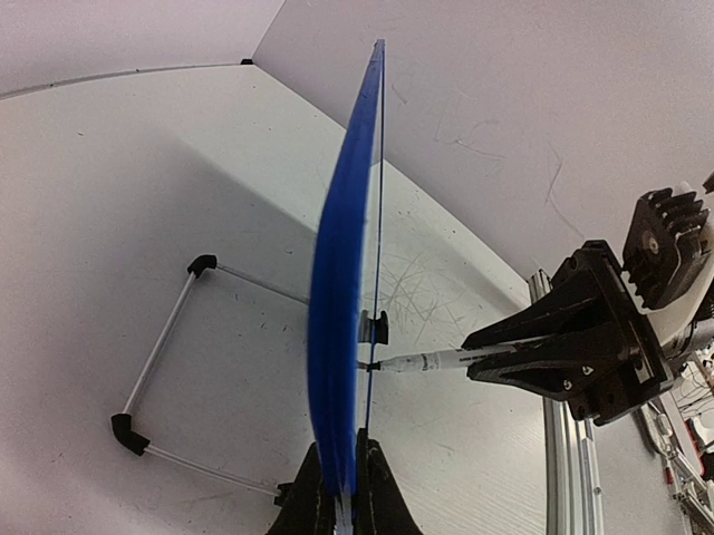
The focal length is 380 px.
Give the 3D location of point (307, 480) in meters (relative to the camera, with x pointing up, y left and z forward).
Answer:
(-0.046, 0.008, 0.070)

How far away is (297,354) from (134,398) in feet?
0.42

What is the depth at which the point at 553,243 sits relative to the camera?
67.6cm

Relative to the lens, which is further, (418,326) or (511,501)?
(418,326)

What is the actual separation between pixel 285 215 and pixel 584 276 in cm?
29.2

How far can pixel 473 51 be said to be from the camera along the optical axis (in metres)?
0.58

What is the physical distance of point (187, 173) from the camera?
34.9 centimetres

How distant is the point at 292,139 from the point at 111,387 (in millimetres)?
428

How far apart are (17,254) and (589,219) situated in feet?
2.70

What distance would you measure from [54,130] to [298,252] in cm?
27.7

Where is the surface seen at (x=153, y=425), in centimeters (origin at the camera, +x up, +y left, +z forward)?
(-9.3, 11.0, 18.3)

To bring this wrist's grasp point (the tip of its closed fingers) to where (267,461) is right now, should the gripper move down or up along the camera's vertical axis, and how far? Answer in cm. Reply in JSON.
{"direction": "down", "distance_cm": 7.1}

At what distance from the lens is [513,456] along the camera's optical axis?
0.33 metres

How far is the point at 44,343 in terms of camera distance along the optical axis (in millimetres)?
170

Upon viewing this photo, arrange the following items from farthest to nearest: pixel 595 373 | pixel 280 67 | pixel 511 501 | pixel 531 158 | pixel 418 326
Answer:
pixel 280 67 > pixel 531 158 > pixel 418 326 > pixel 511 501 > pixel 595 373

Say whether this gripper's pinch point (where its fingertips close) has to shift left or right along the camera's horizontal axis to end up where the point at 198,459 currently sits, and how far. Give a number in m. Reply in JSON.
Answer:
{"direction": "left", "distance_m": 0.085}

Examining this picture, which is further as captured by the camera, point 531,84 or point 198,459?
point 531,84

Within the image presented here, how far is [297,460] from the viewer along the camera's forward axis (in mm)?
218

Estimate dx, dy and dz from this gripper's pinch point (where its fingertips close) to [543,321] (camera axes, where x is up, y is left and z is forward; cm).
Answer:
(2.0, -10.3, 8.7)

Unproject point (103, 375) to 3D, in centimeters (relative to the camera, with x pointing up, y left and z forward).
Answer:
(-6.6, 14.2, 18.3)

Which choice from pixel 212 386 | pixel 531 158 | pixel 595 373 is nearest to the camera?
pixel 595 373

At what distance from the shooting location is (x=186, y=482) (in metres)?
0.17

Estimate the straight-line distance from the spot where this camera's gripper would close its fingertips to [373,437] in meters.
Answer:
0.19

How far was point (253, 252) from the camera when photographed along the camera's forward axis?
32.8 centimetres

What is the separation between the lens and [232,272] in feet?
0.97

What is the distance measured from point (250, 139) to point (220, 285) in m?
0.25

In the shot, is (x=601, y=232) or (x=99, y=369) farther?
(x=601, y=232)
